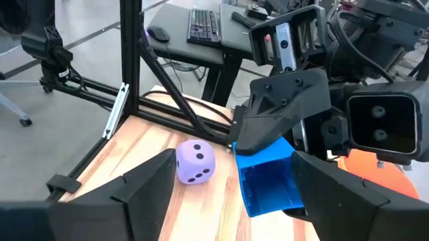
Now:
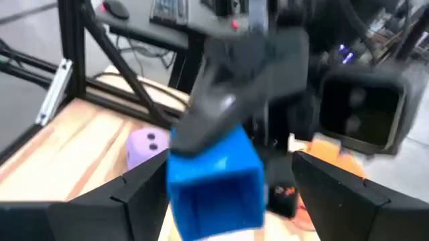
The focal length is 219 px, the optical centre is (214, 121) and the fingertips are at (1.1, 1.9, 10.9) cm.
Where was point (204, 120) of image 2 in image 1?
[256, 132]
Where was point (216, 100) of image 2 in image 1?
[262, 120]
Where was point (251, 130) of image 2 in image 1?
[292, 142]
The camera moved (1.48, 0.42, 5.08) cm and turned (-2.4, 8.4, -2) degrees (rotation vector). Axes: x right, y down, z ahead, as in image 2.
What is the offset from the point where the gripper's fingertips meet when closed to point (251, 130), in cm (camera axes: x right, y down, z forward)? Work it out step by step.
Same point in image 1: (292, 142)
Lens distortion: small
Corrected for the turn = (292, 142) rotated by (2.4, -8.4, 2) degrees = (257, 134)
Parallax in x = 257 - 251 = 6 px, too small to triangulate
Depth ≈ 15.7 cm
Right of the camera = (x - centre x) × depth / focal length = (251 - 214) × 15.7 / 219 = 2.7 cm
Down from the camera = (y - centre y) × depth / focal length = (130 - 121) × 15.7 / 219 = 0.6 cm
From the fingertips = (right, down, depth) - fingertips = (2.7, 0.6, 15.7) - (1.1, 1.9, 10.9) = (1.6, -1.3, 4.8) cm
Between the fingers? no
